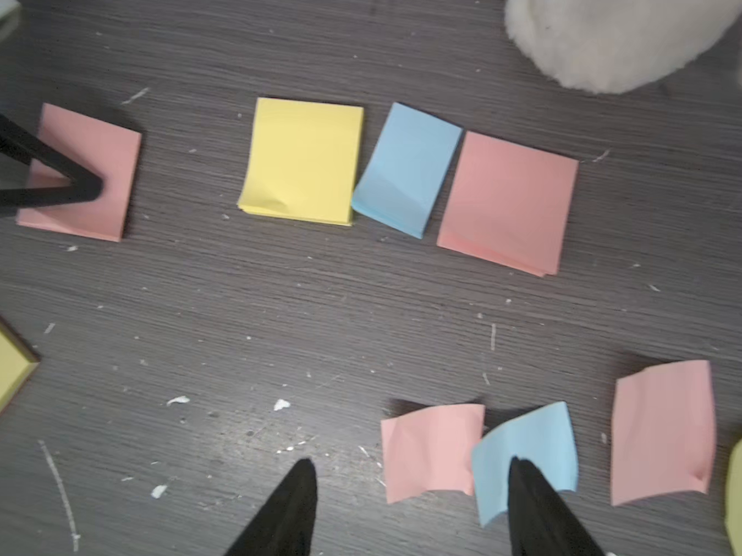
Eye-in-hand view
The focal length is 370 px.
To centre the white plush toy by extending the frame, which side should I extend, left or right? right
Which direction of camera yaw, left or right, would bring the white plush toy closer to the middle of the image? right
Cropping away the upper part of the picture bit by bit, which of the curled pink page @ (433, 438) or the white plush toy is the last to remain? the curled pink page
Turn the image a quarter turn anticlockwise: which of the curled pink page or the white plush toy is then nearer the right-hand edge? the curled pink page
